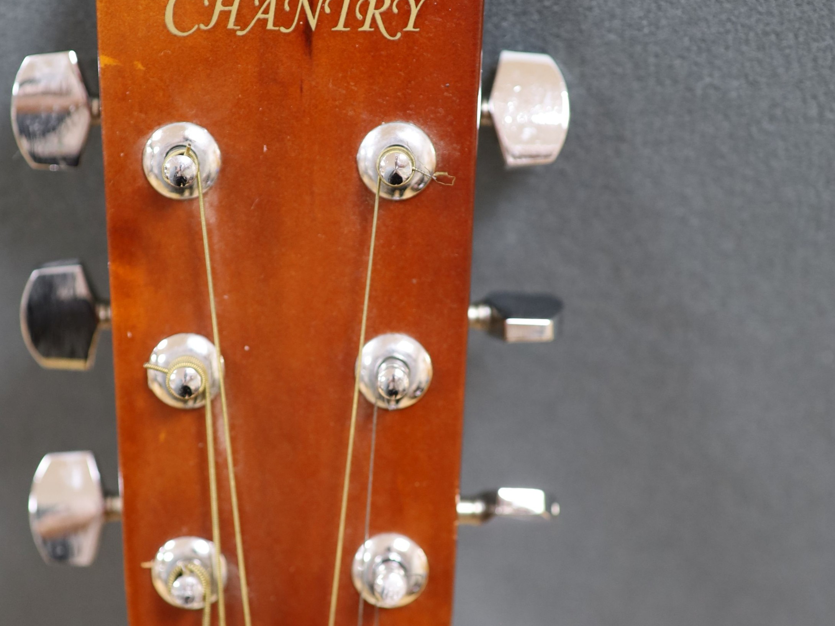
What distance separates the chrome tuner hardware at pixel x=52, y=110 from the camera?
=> Close to 23.9 centimetres.
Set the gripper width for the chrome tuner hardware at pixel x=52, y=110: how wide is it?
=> 1.6 centimetres wide.
